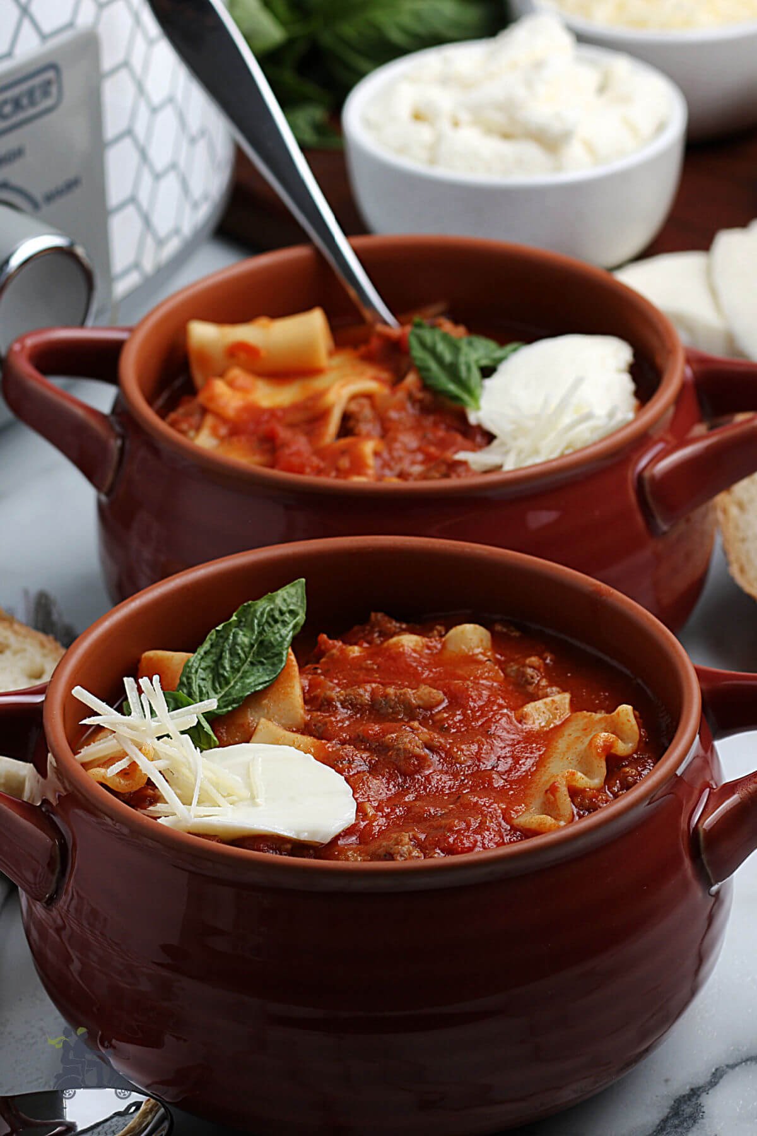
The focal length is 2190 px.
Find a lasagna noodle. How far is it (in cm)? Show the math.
Pixel: (295, 400)
Edge pixels: (202, 404), (383, 393)
Size in pixels = √((383 - 202)² + (404 - 393)²) = 181 px
Real size ≈ 4.6 cm
Distance from the camera = focal length × real size / size in pixels = 2190 × 4.6 / 181 = 55.7 cm
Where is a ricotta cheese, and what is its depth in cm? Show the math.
Pixel: (519, 106)
Edge pixels: (364, 113), (668, 99)
Size in pixels = √((668 - 364)² + (113 - 99)²) = 304 px
Real size ≈ 9.5 cm
Distance from the camera = focal length × real size / size in pixels = 2190 × 9.5 / 304 = 68.4 cm
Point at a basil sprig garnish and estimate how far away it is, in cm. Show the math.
Pixel: (241, 654)
Edge pixels: (191, 734), (305, 582)
Size in pixels = √((305 - 191)² + (734 - 582)²) = 190 px
Real size ≈ 3.9 cm
Distance from the camera = focal length × real size / size in pixels = 2190 × 3.9 / 190 = 45.0 cm
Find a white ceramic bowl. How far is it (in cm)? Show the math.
Pixel: (519, 204)
Edge pixels: (349, 170), (672, 204)
Size in pixels = √((672 - 349)² + (204 - 170)²) = 325 px
Real size ≈ 10.1 cm
Distance from the camera = focal length × real size / size in pixels = 2190 × 10.1 / 325 = 68.1 cm
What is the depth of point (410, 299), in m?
0.589
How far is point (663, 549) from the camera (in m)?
0.509
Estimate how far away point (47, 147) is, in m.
0.590
